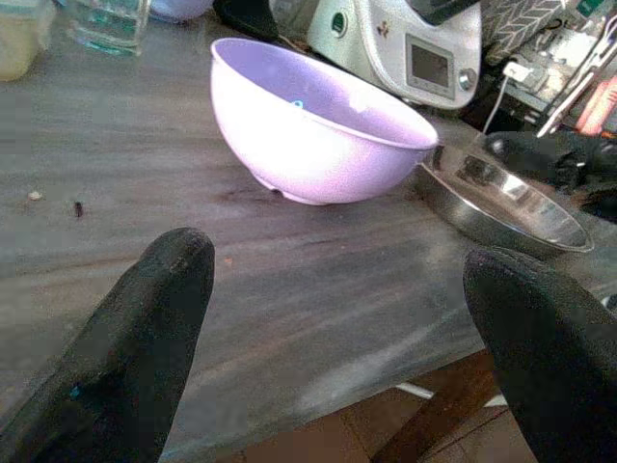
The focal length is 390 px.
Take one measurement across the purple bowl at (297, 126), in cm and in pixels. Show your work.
Physical size ≈ 11.3 cm
Endpoints: (210, 86), (405, 176)
Apparent size = √((405 − 210)² + (176 − 86)²) = 215 px
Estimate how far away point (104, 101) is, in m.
0.249
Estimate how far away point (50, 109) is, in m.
0.217
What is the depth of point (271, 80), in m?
0.271
